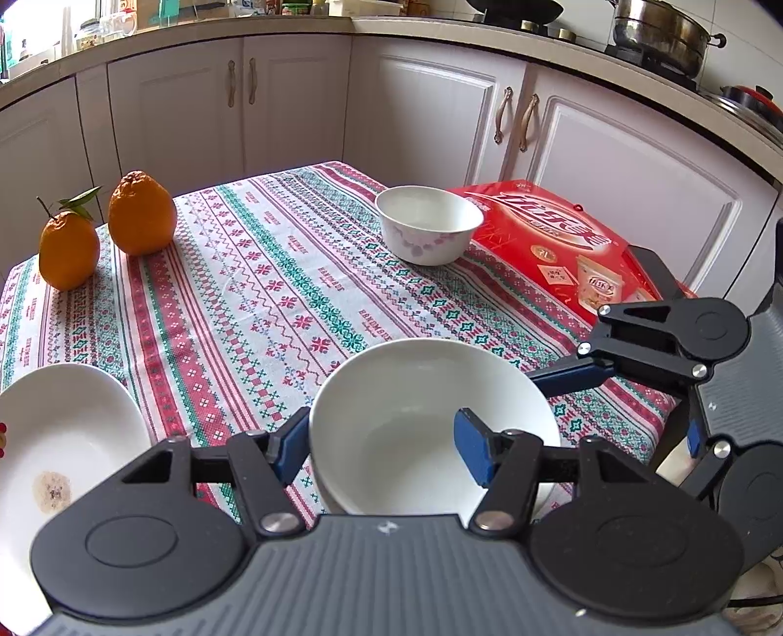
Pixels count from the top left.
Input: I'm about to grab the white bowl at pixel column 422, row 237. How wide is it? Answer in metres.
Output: Around 0.087 metres.
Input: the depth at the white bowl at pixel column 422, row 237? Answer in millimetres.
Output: Around 321 millimetres.
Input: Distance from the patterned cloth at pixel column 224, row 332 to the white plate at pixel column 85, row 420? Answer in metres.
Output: Around 0.134 metres.
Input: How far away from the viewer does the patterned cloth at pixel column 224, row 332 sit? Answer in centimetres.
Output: Around 27.3 centimetres.
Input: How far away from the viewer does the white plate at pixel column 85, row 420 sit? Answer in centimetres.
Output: Around 18.1 centimetres.
